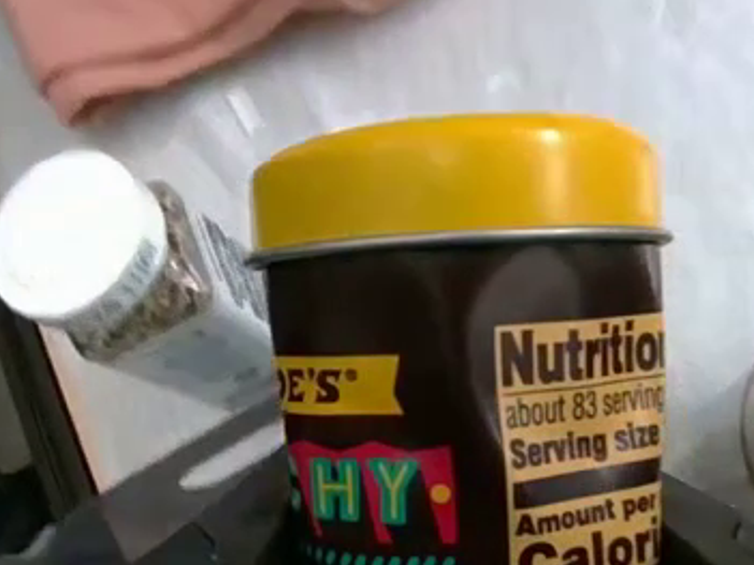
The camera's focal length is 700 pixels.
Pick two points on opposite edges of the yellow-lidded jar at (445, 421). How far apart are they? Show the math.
Real span ≈ 3.9 cm
Edge pixels: (284, 421), (662, 421)
Apparent span = 662 - 284 = 378 px
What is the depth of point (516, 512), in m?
0.063
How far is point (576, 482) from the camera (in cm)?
6.4
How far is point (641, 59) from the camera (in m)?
0.261
